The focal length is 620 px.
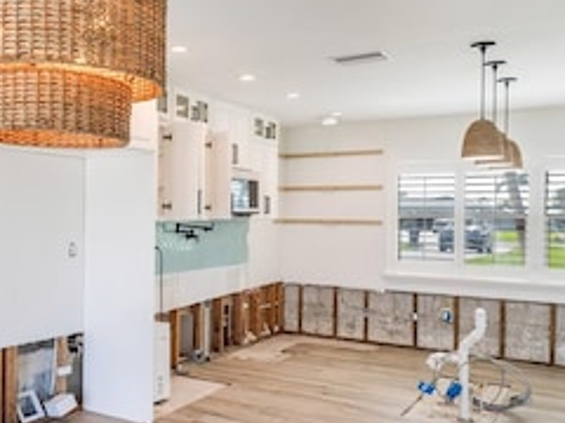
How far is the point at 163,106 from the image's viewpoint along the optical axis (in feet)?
17.0

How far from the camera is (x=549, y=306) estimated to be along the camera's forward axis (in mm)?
7381

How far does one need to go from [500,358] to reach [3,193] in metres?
5.75

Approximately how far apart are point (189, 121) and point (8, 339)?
2.58 meters

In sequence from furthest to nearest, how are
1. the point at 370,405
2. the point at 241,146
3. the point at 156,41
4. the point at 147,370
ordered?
the point at 241,146 → the point at 370,405 → the point at 147,370 → the point at 156,41

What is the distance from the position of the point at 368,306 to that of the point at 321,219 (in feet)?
4.03

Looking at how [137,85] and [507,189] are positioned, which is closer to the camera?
[137,85]

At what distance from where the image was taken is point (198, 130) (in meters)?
5.56

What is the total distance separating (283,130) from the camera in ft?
27.6

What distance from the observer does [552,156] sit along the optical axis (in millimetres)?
7356

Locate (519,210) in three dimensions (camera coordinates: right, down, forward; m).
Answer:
(2.49, -0.02, 7.53)

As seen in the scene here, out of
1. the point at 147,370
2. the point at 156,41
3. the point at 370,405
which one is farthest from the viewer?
the point at 370,405

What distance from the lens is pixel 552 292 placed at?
24.1 ft

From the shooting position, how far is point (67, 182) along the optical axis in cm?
453

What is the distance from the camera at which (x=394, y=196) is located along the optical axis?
794 cm

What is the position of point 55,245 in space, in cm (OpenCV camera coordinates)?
(-174, 26, 442)

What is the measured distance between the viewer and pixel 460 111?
7.42 m

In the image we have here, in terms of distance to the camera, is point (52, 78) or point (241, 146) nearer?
point (52, 78)

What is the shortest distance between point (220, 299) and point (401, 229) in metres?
2.42

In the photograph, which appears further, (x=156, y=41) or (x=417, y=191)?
(x=417, y=191)

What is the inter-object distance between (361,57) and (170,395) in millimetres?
3176

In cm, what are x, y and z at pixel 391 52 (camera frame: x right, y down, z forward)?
(71, -112, 458)

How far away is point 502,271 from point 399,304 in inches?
46.2
